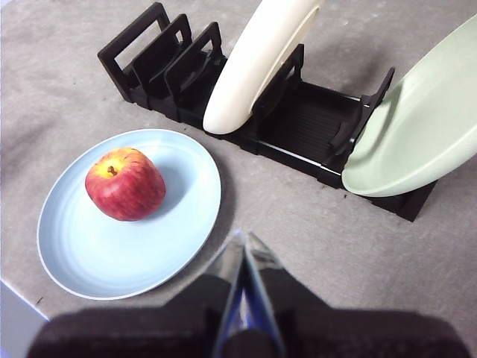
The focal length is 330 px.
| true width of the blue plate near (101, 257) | 197 millimeters. |
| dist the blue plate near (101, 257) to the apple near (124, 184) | 89 millimeters. |
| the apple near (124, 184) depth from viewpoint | 315 millimeters. |
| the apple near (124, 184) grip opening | 73 millimeters. |
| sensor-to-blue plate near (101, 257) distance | 346 millimeters. |
